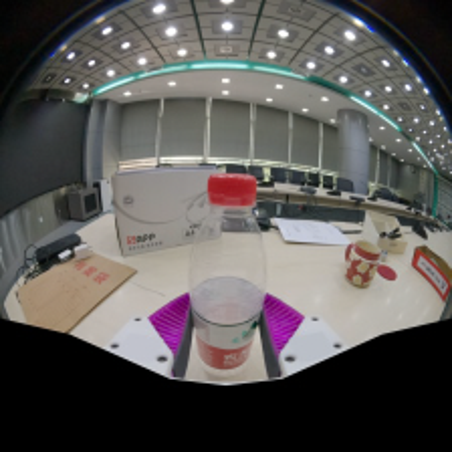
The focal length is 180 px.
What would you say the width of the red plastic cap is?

0.7 inches.

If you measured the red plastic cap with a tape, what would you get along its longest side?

1.1 inches.

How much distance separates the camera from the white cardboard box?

17.4 inches.

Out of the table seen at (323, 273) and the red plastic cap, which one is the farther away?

The table.

